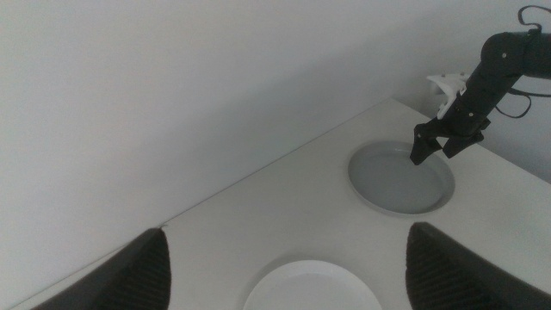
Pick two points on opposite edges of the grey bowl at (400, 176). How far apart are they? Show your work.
True size ≈ 18.5 cm
Opposite edges: (352, 155), (447, 199)
Size in pixels = √((447 - 352)² + (199 - 155)²) = 105 px
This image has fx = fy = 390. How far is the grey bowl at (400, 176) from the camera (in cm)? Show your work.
Depth = focal length · true size / size in pixels = 390 · 18.5 / 105 = 68.7 cm
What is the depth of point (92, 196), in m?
0.555
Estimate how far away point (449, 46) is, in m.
0.890
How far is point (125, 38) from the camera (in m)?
0.458
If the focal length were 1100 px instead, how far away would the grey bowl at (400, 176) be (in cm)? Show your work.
Depth = focal length · true size / size in pixels = 1100 · 18.5 / 105 = 193.8 cm
